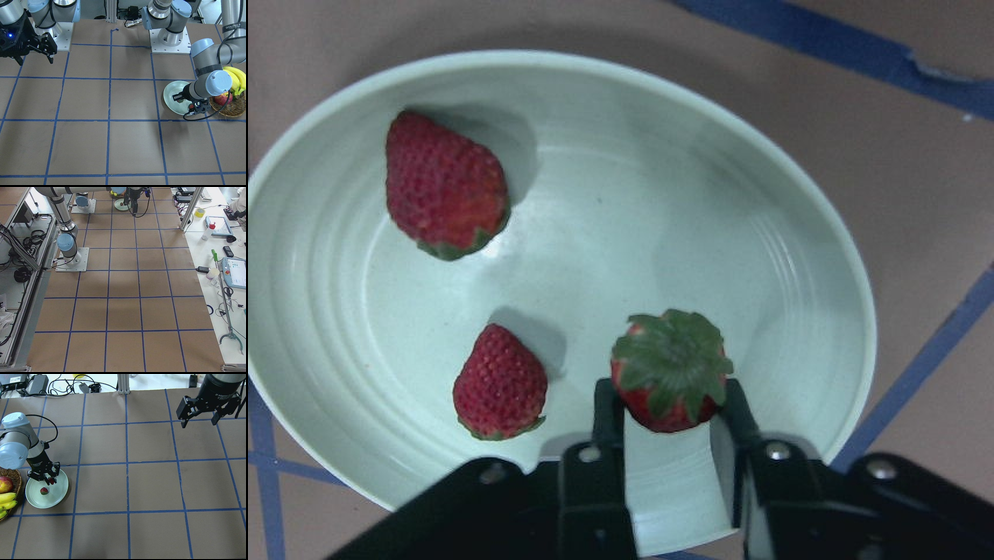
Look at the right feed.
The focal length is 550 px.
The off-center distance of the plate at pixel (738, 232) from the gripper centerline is 0.019 metres right.
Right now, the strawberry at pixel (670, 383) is 0.033 metres from the gripper tips.
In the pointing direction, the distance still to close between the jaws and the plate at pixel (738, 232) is 0.009 metres.
